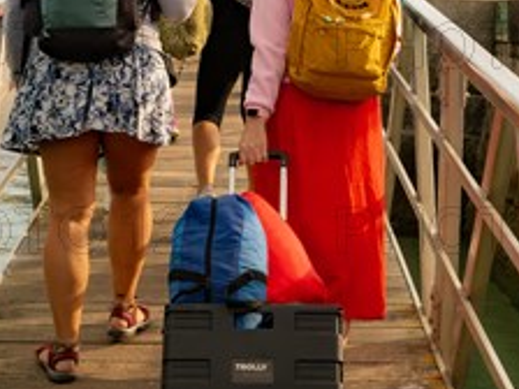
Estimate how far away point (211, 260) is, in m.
3.13
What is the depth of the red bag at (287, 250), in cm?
330.5
